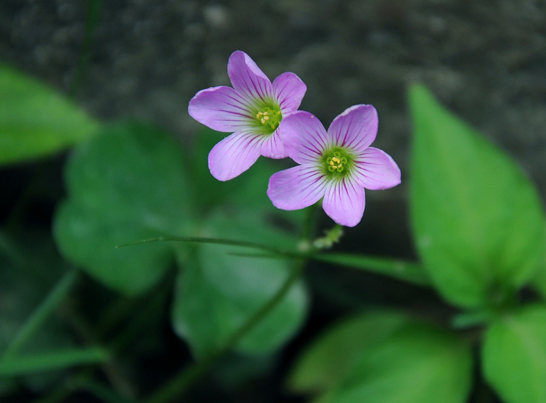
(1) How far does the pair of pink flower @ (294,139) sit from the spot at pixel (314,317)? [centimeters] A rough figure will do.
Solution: Around 8 cm
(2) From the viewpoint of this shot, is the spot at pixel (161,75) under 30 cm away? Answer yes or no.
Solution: Yes
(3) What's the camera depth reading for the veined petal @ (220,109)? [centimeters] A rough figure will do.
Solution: Around 10 cm
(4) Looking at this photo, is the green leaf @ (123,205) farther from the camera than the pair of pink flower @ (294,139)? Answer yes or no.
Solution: Yes
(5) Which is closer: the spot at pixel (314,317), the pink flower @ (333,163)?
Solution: The pink flower @ (333,163)
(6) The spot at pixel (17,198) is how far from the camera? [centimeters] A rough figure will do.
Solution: Around 14 cm
